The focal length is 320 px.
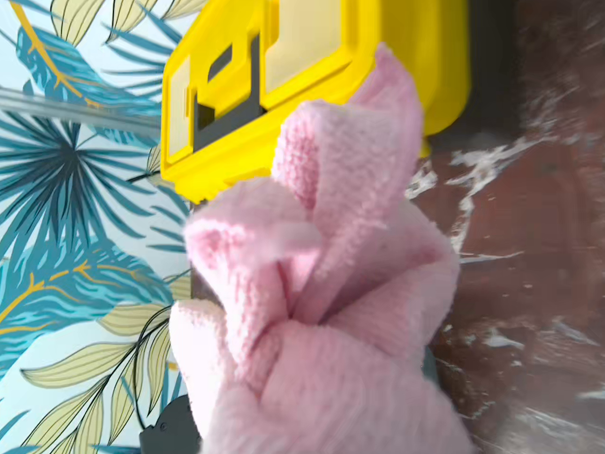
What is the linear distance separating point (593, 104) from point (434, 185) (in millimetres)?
114

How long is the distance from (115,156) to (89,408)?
21.53 inches

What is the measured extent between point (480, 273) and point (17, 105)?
0.86 metres

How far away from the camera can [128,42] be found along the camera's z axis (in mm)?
505

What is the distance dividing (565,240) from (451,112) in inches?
5.98

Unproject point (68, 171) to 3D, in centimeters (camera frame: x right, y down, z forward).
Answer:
(-54.2, -12.1, 67.0)

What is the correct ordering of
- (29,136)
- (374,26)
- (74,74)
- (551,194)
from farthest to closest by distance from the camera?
(29,136)
(74,74)
(551,194)
(374,26)

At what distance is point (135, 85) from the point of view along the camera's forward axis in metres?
0.63

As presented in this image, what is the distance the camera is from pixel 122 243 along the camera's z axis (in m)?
0.74

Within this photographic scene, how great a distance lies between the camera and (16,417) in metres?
0.58

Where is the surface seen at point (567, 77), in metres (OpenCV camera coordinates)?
(0.184, -0.099, 0.247)

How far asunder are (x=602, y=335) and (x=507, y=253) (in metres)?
0.07

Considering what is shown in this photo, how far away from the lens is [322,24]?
0.18 meters

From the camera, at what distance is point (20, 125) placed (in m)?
0.61

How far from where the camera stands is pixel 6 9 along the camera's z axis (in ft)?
1.35

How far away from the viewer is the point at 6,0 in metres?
0.40

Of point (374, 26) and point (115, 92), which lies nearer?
point (374, 26)

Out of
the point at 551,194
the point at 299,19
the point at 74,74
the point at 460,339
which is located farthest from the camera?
the point at 74,74

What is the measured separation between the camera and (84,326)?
0.67 metres

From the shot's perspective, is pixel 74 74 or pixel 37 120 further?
pixel 37 120

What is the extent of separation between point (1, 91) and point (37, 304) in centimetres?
42.5

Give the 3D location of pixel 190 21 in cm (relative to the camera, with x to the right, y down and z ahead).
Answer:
(-17.8, -30.4, 47.5)
